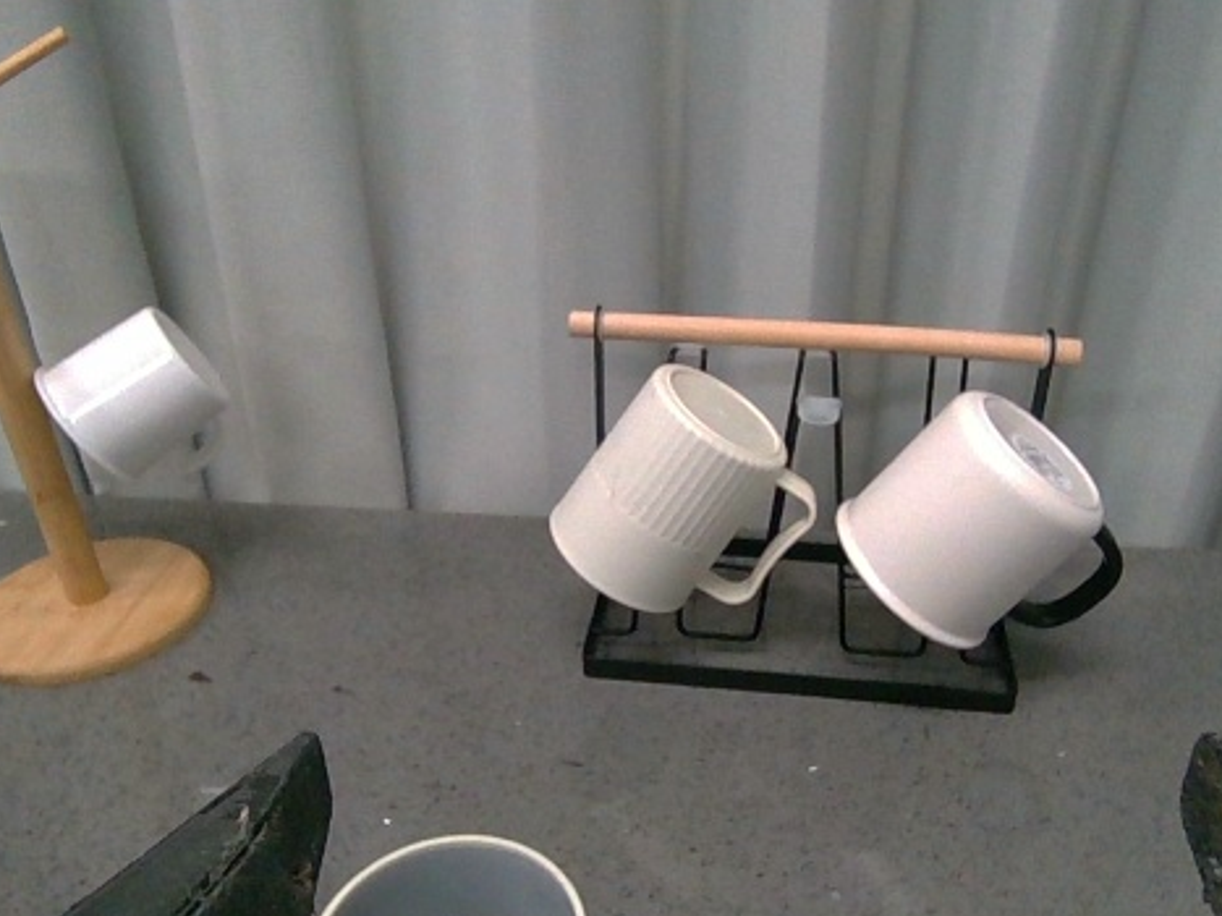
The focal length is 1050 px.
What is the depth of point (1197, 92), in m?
0.557
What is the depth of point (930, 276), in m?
0.629
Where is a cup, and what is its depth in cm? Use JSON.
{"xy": [692, 456], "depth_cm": 46.4}
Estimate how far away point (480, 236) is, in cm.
60.4
